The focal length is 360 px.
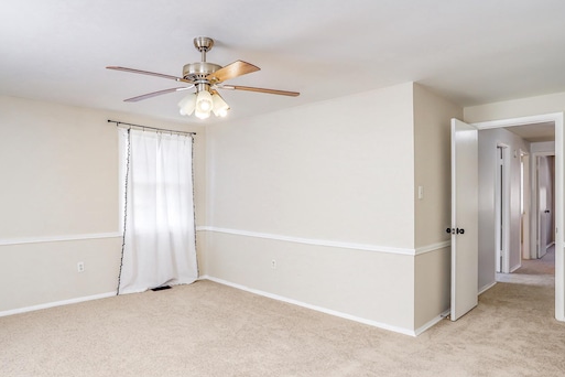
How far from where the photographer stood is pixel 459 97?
4087mm

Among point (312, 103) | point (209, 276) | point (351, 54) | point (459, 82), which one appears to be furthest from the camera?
point (209, 276)

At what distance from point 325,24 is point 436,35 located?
30.7 inches

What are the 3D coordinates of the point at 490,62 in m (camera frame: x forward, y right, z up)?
(3.02, 1.64, 1.00)

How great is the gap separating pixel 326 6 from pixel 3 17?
1897 millimetres

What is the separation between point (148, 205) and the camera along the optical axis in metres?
4.94

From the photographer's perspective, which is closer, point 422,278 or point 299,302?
point 422,278

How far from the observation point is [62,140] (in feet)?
13.9

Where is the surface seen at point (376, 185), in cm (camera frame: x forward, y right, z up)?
(373, 93, 2)

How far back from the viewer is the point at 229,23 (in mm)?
2241

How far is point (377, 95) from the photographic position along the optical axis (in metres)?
3.72

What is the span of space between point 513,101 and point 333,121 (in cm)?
204

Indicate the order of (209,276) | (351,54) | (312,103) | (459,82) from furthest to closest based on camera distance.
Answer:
(209,276), (312,103), (459,82), (351,54)

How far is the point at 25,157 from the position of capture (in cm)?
396

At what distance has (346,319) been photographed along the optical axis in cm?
385

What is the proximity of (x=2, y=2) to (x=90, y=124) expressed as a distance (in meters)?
2.67

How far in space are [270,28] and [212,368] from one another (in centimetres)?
243

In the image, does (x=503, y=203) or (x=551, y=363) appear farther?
(x=503, y=203)

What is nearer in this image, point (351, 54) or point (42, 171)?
point (351, 54)

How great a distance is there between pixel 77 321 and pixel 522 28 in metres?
4.50

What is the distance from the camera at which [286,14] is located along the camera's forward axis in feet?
7.07

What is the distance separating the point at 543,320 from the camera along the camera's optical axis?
390 centimetres

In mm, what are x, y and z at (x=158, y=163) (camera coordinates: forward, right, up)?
(5062, -1759, 347)
